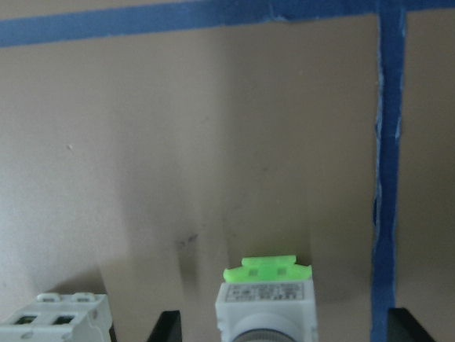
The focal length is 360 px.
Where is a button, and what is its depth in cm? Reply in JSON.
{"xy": [267, 322], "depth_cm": 12.6}
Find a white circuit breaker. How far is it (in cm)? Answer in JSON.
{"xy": [55, 334], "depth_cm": 14.7}
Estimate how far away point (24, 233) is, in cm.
17.0
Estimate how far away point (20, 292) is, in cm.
18.0
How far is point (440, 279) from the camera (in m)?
0.159
